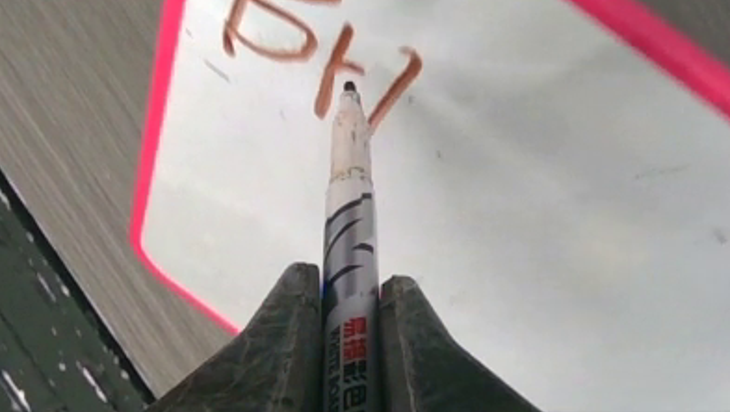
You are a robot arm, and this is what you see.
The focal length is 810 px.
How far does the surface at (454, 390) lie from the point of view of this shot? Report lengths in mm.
90
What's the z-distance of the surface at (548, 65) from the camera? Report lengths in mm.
166
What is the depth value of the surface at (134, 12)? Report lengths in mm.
395
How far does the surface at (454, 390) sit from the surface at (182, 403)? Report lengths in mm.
30
